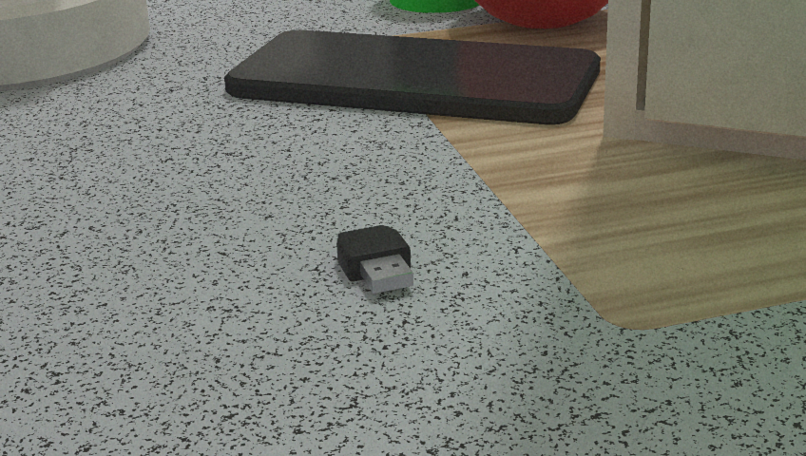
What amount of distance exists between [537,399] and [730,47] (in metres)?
0.16

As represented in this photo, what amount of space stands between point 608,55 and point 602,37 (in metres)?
0.12

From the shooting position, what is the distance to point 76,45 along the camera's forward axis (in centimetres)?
50.8

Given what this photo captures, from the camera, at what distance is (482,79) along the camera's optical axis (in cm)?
47.2

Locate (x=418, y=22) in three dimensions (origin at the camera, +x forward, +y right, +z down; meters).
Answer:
(0.571, 0.007, -0.096)

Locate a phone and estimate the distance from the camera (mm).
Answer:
[419,76], 478 mm

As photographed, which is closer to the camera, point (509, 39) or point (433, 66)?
point (433, 66)

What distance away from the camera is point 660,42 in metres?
0.40

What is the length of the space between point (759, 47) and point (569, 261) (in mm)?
101

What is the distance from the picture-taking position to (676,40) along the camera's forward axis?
0.40 metres

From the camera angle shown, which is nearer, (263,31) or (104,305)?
(104,305)

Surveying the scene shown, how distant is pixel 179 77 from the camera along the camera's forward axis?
51.3cm

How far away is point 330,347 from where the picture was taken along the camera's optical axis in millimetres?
318

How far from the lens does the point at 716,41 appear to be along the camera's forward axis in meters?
0.40

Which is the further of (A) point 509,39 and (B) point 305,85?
(A) point 509,39

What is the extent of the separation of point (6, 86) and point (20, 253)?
6.03 inches

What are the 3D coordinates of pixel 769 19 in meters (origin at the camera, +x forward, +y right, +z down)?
(0.386, 0.116, -0.066)

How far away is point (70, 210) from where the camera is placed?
1.308 feet
